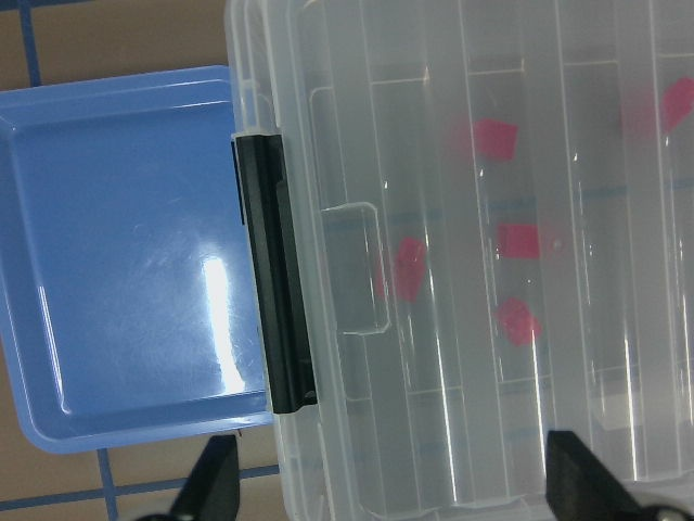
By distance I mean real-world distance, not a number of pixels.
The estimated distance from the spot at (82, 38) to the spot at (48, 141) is 0.099 metres.
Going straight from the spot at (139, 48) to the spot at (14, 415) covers 0.369 metres.
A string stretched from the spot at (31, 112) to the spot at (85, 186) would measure 0.075 metres.
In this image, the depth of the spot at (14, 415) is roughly 0.486 metres.
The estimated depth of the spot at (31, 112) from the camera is 0.443 metres.
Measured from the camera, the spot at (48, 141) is 0.461 metres away.
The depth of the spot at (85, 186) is 0.466 metres.
